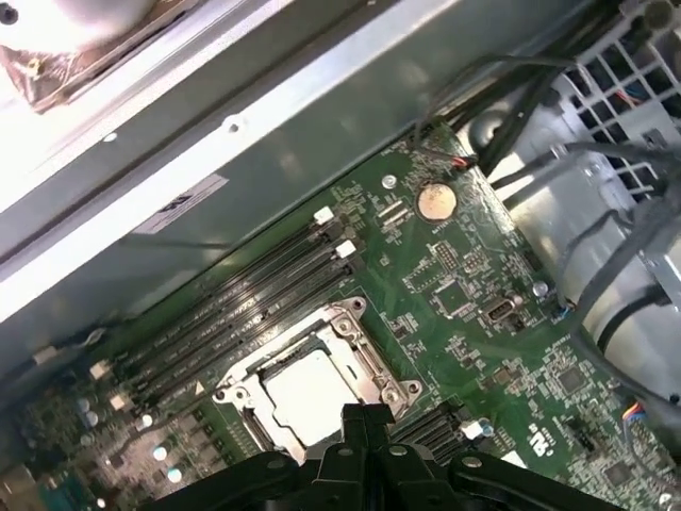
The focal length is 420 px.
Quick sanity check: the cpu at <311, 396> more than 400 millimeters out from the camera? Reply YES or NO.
NO
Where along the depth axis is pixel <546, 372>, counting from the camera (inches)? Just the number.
9.2
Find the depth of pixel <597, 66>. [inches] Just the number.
7.9
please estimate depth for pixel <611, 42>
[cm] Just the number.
18.4
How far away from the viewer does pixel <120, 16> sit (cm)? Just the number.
25.1
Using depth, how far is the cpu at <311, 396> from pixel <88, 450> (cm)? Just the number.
14.1
